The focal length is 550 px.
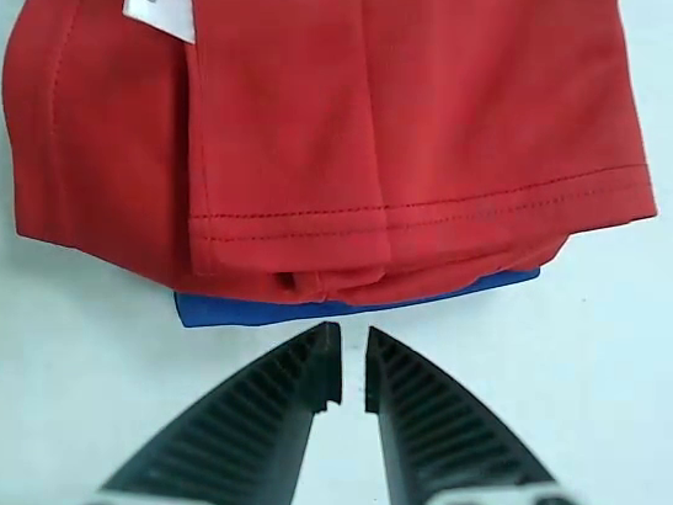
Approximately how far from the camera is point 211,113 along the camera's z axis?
152 mm

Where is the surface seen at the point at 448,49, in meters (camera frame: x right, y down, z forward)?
(0.033, -0.059, 0.163)

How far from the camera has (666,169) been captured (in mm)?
256

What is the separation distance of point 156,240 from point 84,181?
2.7 cm

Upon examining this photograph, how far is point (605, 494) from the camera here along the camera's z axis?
0.251 meters

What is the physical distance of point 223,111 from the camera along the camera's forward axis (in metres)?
0.152

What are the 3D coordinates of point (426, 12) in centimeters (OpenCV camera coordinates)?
(2.6, -6.8, 15.9)

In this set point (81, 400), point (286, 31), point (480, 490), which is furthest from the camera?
point (81, 400)

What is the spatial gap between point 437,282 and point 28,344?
0.143 m

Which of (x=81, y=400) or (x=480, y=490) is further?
(x=81, y=400)

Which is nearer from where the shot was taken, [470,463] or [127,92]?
[470,463]

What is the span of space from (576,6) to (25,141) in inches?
6.76

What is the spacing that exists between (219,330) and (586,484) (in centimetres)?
18.1

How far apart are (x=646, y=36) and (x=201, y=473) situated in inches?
10.63

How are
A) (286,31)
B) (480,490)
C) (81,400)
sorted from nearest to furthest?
(480,490), (286,31), (81,400)

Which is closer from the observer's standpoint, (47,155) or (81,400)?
(47,155)

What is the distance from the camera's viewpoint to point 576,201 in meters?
0.176

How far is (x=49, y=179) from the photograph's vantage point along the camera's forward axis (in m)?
0.169

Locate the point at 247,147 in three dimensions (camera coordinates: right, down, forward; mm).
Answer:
(-24, -29, 155)

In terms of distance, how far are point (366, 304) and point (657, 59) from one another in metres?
0.191

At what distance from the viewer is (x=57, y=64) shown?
0.524 feet

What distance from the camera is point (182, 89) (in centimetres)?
15.4

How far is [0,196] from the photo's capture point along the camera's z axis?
0.197 m
